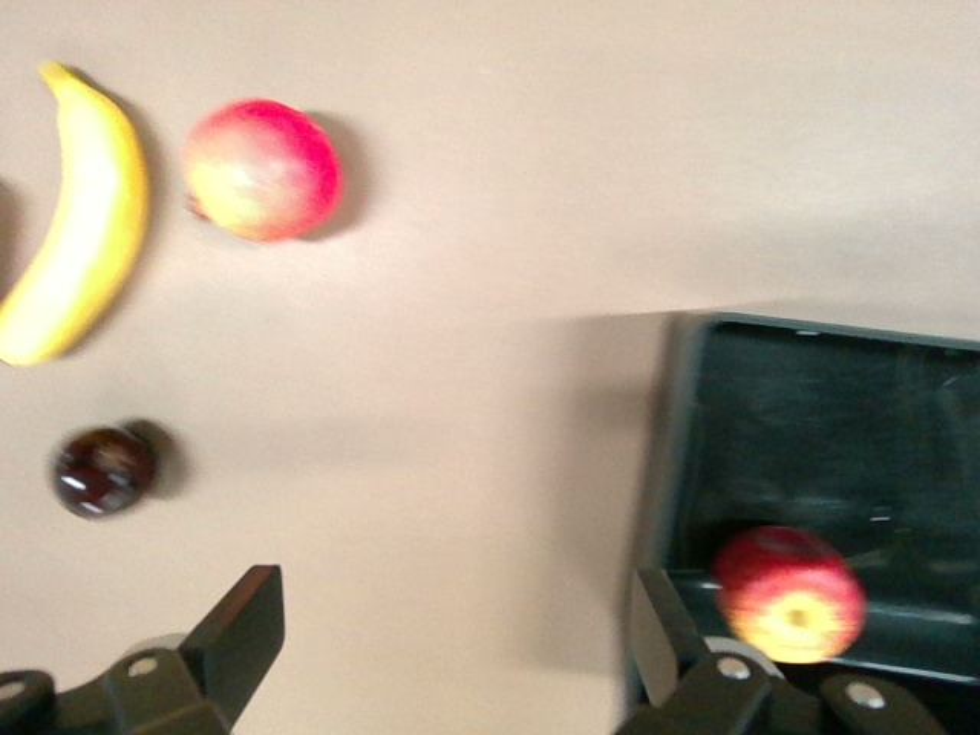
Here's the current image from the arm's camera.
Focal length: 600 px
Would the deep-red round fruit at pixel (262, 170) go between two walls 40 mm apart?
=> No
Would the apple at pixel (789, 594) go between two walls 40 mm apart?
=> No
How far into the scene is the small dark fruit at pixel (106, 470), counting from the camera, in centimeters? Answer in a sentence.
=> From where the picture was taken, the small dark fruit at pixel (106, 470) is about 37.1 cm away.
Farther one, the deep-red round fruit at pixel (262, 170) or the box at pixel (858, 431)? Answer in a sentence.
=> Between the box at pixel (858, 431) and the deep-red round fruit at pixel (262, 170), the one that lies farther from the camera is the box.
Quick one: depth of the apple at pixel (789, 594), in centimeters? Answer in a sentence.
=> The apple at pixel (789, 594) lies at roughly 32.2 cm from the camera.
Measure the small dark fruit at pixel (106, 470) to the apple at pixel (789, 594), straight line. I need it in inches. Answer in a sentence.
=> A string stretched from the small dark fruit at pixel (106, 470) to the apple at pixel (789, 594) would measure 16.3 in.
